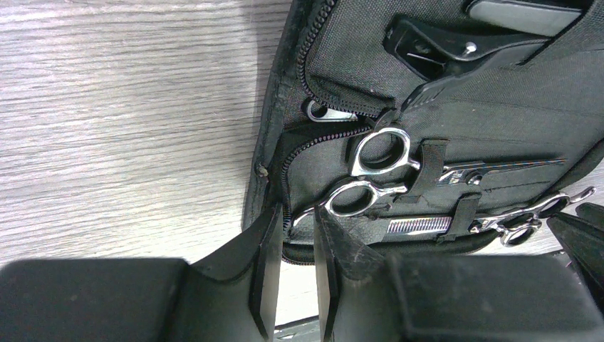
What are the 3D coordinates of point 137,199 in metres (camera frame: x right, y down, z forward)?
(-0.070, 0.012, 0.131)

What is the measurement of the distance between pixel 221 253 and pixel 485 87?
13.0 centimetres

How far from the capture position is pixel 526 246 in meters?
0.265

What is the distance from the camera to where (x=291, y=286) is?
0.208 meters

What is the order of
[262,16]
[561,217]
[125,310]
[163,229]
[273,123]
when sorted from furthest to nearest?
[561,217], [163,229], [273,123], [262,16], [125,310]

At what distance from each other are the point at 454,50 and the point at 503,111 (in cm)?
5.9

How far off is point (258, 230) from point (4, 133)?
0.090 m

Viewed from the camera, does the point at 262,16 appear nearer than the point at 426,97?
Yes

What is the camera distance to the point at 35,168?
0.111m

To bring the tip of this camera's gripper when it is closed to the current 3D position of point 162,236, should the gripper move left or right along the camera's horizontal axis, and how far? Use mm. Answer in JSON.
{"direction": "left", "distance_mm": 64}

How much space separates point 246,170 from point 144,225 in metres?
0.054

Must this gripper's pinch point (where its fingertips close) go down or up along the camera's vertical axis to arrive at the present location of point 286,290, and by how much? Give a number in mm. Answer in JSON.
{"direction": "down", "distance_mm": 63}

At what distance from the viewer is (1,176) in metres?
0.109

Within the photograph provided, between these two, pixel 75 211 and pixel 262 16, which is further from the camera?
pixel 75 211

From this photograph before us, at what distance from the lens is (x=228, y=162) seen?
131 millimetres

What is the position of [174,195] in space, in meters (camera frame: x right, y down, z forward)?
(-0.056, 0.011, 0.135)

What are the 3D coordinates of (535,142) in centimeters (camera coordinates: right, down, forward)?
(13.1, -1.6, 17.0)

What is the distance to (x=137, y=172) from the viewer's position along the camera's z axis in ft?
0.403

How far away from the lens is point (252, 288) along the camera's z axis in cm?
6.2

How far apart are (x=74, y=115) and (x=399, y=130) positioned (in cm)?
12.4

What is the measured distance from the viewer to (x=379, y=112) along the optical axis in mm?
126

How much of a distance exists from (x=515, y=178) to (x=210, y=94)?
18.2 cm

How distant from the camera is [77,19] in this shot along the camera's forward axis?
8.7cm

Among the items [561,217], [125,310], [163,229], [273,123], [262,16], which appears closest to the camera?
[125,310]

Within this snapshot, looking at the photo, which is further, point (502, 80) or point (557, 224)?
point (557, 224)

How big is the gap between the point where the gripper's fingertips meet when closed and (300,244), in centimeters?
2.9

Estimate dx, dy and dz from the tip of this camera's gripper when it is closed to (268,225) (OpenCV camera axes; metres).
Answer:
(-0.009, 0.001, -0.040)
